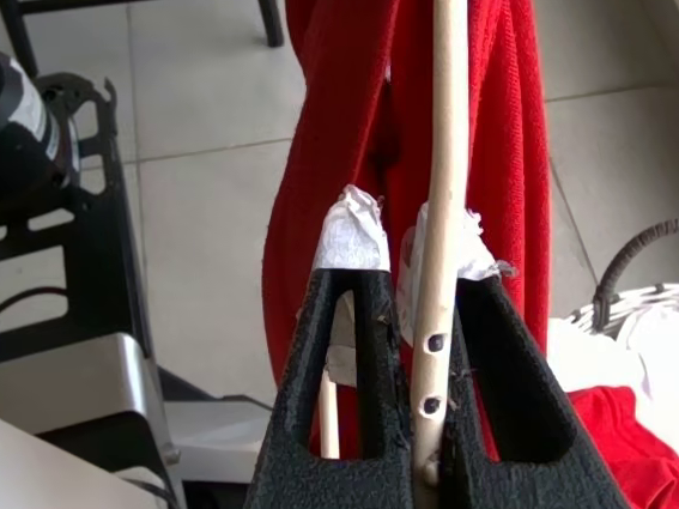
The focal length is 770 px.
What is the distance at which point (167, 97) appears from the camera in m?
1.252

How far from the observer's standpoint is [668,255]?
1.069 meters

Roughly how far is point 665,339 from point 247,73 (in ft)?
2.730

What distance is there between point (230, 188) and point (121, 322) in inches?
26.76

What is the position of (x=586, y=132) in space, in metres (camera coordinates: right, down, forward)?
(0.377, -0.187, 1.182)

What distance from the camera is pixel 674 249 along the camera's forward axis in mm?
1078

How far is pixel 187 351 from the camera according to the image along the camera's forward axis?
102.4 cm

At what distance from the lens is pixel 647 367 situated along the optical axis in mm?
647

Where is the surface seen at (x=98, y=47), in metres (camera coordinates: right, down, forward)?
(-0.412, -0.355, 1.317)

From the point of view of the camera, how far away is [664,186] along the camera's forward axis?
44.43 inches

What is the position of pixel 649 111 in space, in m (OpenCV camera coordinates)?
(0.480, -0.221, 1.196)

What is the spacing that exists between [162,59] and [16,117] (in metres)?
0.852

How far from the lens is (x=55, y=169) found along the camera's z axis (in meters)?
0.526

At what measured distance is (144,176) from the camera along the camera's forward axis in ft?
3.869

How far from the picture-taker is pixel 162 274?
109.1cm

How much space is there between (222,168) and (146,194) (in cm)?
12.0

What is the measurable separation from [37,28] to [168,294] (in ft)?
1.976

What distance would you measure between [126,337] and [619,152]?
0.900 metres
